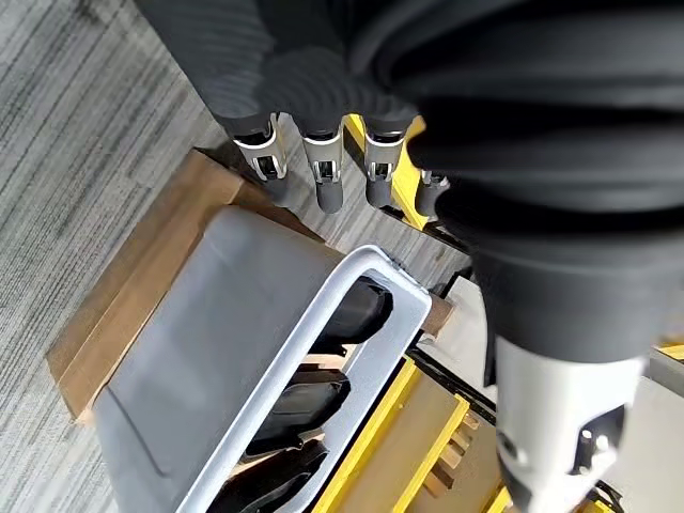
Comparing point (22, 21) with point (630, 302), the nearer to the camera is point (630, 302).
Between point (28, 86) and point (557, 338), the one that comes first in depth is point (557, 338).
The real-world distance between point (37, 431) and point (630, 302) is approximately 960 mm.
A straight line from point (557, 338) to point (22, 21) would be 662 mm long.
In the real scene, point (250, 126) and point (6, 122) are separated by 555 mm, point to point.
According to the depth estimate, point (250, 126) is 114 mm from the camera.
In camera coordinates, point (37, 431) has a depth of 671 mm.
